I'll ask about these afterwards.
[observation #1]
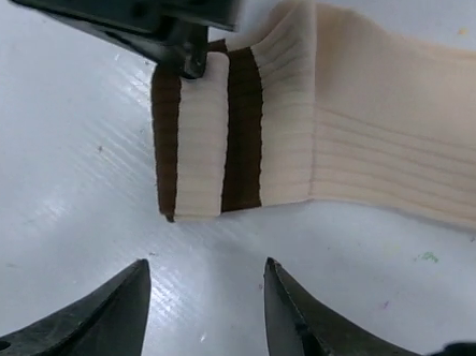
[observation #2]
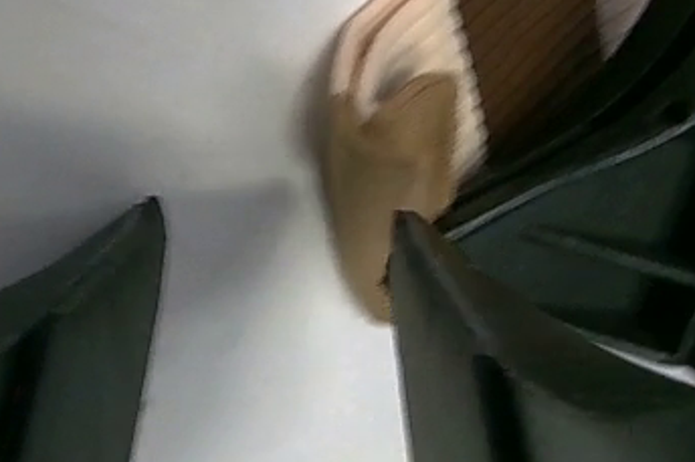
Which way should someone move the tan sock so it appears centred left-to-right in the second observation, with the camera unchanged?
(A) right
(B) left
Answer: (B)
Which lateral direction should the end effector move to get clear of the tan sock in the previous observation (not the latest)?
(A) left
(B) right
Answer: (A)
